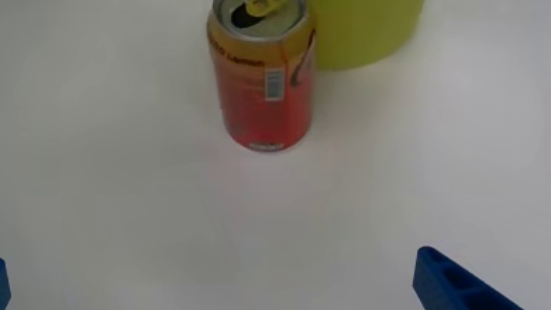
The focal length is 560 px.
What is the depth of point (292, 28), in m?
0.300
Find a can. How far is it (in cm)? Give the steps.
Pixel: (261, 40)
Edges: (213, 60), (313, 60)
Size in pixels = 313 - 213 = 100 px
Physical size: about 5.8 cm
Depth = focal length * physical size / size in pixels = 560 * 5.8 / 100 = 32.5 cm
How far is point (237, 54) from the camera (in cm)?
30.6
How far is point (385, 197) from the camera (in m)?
0.362
